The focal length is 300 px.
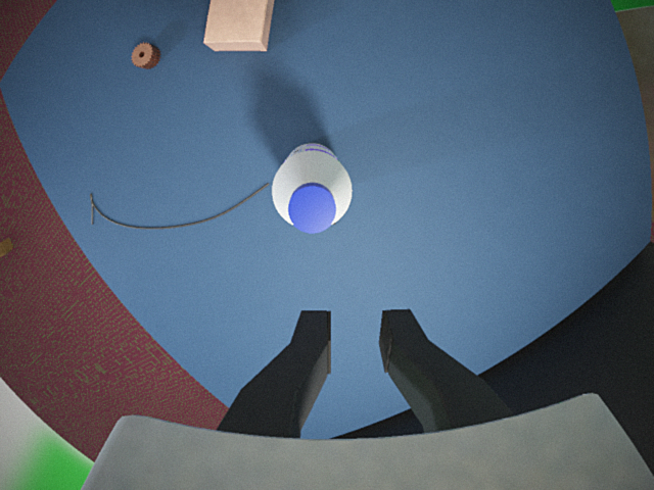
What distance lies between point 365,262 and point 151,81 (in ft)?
1.183

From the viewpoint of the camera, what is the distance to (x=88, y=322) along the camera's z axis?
1455mm

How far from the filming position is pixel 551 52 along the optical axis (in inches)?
10.97

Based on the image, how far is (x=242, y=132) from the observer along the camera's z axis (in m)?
0.317

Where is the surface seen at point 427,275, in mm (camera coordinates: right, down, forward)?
(141, 42, 402)

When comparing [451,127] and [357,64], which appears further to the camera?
[451,127]

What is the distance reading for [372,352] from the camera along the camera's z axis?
0.453m

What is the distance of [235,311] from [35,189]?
1.734 metres

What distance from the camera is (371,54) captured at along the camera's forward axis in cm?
28.9

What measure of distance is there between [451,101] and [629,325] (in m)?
0.562

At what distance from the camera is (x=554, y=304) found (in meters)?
0.448

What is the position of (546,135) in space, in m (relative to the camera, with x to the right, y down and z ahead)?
(0.313, -0.157, 0.328)

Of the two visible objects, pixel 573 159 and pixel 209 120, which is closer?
pixel 209 120

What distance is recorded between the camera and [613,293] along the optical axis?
0.436 m

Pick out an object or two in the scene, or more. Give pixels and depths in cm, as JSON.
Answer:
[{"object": "gear", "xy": [146, 55], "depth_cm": 25.0}, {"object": "bottle", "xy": [312, 197], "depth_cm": 17.9}, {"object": "block", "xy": [238, 25], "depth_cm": 23.5}]

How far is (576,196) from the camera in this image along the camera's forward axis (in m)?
0.365

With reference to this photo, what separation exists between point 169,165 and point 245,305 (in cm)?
21.6
